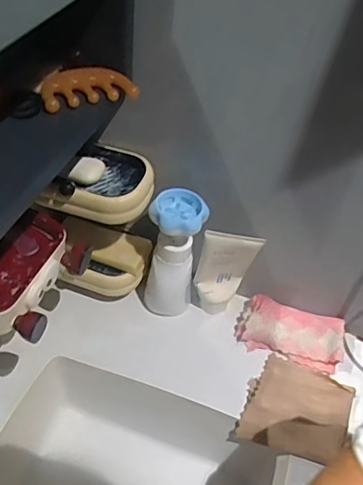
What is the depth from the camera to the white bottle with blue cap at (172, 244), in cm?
66.2
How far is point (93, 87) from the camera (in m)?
0.491
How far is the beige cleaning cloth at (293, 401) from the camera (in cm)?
62.4
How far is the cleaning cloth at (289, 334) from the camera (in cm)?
68.6
